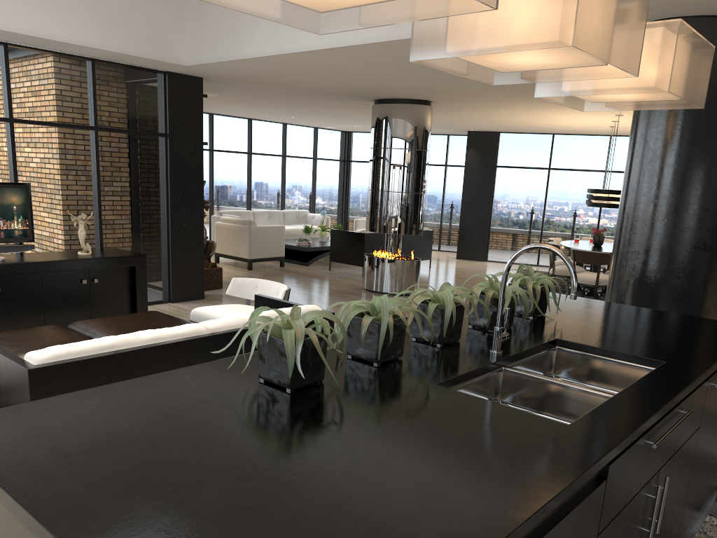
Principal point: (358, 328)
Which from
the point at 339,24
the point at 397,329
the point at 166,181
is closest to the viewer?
the point at 339,24

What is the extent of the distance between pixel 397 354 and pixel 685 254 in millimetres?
2892

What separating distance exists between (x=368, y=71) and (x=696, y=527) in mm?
5256

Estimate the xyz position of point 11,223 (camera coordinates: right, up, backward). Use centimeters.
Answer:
(-328, 99, -584)

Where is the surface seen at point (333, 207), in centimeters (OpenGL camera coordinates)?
(-62, 304, -1548)

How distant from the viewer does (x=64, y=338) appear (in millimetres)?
4295

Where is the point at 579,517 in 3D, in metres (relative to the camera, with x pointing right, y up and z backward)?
(0.50, -0.43, -1.40)

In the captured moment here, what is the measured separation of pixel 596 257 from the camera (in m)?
8.86

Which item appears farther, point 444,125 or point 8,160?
point 444,125

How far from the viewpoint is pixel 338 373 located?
1953 millimetres

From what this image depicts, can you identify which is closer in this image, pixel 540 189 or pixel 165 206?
pixel 165 206

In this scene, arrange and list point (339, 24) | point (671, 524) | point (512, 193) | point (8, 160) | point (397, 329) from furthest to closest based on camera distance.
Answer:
1. point (512, 193)
2. point (8, 160)
3. point (671, 524)
4. point (397, 329)
5. point (339, 24)

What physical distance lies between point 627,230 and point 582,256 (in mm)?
4985

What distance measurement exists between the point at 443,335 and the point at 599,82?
3.97 ft

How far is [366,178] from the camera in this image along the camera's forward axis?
15.4m

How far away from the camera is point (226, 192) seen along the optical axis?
13.0 meters

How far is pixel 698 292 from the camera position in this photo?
4.16 metres

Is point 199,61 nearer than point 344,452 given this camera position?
No

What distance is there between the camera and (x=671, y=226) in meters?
4.07

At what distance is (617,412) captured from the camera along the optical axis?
5.71ft

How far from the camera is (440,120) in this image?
11.2 meters

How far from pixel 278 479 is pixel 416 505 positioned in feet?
0.93

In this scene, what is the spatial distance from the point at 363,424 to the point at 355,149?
1457 centimetres
